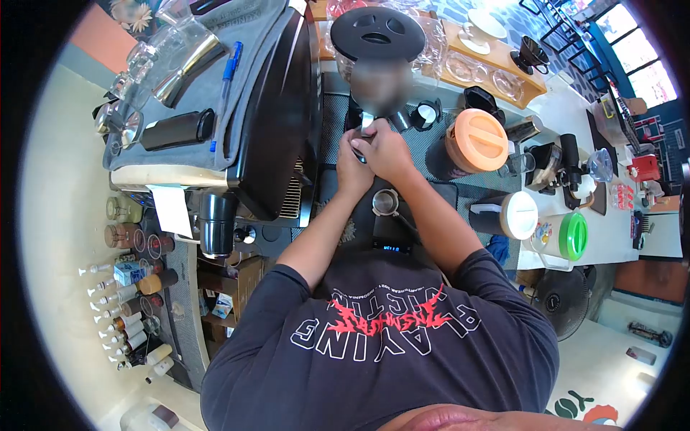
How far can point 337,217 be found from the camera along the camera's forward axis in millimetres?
481

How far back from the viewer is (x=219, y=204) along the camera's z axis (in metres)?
0.219

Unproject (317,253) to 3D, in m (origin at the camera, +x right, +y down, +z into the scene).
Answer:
(-0.084, 0.081, 0.435)

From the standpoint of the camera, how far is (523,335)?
179 millimetres

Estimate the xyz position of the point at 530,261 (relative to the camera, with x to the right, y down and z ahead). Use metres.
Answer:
(0.714, 0.201, 0.700)

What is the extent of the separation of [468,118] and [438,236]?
0.912ft

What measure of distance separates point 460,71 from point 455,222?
507 millimetres

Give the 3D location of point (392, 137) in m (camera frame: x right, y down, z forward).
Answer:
(0.068, -0.157, 0.437)

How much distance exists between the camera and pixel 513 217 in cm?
46.9

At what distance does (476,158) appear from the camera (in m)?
0.440

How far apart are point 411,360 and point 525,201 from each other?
0.511 m

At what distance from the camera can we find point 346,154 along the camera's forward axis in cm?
51.0

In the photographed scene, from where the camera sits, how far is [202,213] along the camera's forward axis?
0.683 ft

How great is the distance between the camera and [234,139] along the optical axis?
175 millimetres

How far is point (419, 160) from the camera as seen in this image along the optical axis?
68.8 cm

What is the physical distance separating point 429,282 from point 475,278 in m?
0.086

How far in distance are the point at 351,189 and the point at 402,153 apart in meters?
0.143

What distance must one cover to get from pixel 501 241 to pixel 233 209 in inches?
30.92
